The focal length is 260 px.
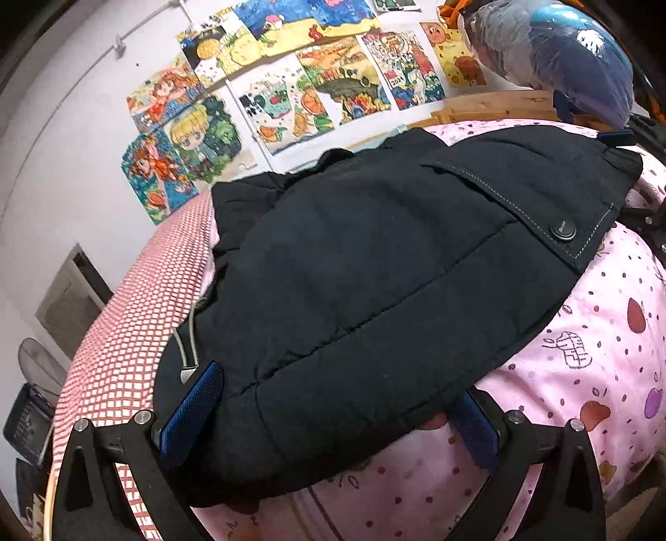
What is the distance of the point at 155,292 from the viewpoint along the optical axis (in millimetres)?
272

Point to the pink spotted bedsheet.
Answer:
(603,353)

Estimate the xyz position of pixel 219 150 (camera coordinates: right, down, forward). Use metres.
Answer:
(-0.405, -0.513, 0.794)

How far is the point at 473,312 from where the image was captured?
0.269 ft

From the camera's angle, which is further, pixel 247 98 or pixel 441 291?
pixel 247 98

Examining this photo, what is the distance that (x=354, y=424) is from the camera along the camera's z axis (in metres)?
0.08

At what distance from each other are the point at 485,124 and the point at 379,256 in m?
0.63

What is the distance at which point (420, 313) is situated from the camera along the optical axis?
3.51 inches

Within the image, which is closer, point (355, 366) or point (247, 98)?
point (355, 366)

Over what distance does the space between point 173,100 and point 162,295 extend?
0.90 meters

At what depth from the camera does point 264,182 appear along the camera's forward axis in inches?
19.01

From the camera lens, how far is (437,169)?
0.12 m

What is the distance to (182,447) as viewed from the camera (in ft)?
0.21

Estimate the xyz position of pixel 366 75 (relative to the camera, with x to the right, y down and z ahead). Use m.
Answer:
(0.144, -0.821, 0.730)

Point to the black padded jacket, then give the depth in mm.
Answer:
(354, 300), 102 mm

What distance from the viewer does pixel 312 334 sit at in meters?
0.10

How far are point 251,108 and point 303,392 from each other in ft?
3.24

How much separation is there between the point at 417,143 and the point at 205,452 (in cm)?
57.3
